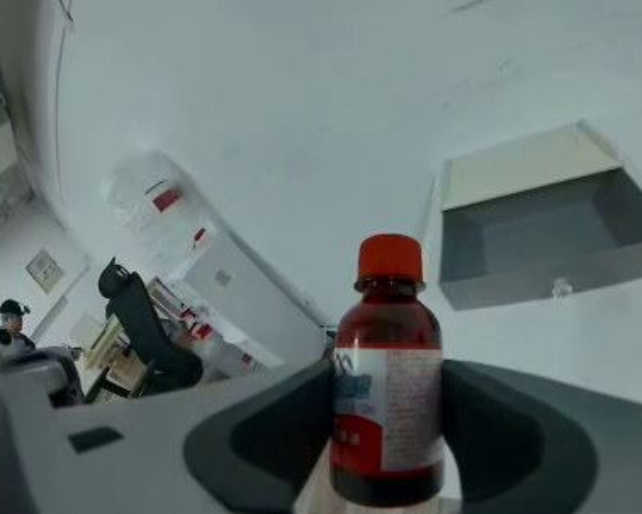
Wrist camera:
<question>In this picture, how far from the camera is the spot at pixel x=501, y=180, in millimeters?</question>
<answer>254 millimeters</answer>
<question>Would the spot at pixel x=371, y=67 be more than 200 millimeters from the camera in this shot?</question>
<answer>yes</answer>
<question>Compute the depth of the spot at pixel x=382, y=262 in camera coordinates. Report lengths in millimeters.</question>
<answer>102 millimeters</answer>
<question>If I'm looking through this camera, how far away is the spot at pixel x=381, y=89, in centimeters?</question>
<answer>46.5 centimeters</answer>
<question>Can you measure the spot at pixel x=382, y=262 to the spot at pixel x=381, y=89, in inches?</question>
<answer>20.3 inches</answer>
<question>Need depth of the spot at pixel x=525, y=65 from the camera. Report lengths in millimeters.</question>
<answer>291 millimeters</answer>
